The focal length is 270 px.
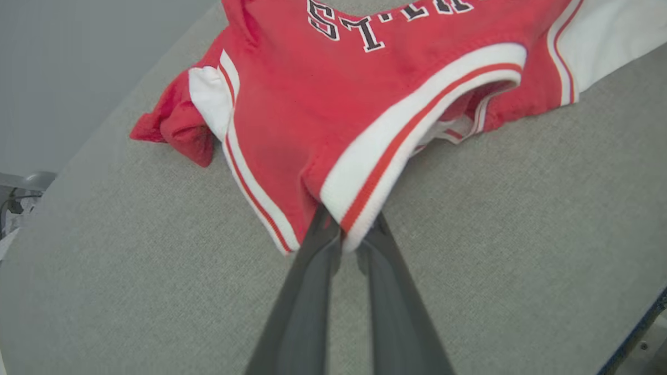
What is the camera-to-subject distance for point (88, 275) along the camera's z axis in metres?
0.257

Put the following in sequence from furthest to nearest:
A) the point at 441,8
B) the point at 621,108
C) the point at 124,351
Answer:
1. the point at 124,351
2. the point at 621,108
3. the point at 441,8

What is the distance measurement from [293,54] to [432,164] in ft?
0.411

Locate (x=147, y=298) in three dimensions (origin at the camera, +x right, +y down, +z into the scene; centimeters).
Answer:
(-16.2, 9.7, 23.5)

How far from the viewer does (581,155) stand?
186mm

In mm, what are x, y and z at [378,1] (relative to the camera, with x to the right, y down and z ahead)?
(42, -172, 238)

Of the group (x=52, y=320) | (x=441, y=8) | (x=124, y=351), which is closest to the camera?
(x=441, y=8)

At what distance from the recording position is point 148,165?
26.3 centimetres

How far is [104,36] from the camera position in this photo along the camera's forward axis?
16.06 inches

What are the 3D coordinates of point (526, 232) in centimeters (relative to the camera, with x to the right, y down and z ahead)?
(13.6, 3.2, 18.7)

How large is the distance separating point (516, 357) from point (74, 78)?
672 millimetres

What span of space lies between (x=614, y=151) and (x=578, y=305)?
0.114m

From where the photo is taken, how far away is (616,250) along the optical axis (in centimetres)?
17.9

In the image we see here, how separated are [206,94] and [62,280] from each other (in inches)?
10.07

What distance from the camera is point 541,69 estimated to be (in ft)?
0.618

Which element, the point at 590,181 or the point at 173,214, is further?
the point at 173,214

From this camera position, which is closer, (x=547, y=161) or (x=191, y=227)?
(x=547, y=161)

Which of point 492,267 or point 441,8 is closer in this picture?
point 441,8

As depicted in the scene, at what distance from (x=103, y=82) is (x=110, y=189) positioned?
0.317 metres

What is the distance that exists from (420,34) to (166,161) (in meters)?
0.245

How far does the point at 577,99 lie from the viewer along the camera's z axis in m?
0.189

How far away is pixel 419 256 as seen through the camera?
7.69 inches

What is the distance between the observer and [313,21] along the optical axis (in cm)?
17.4
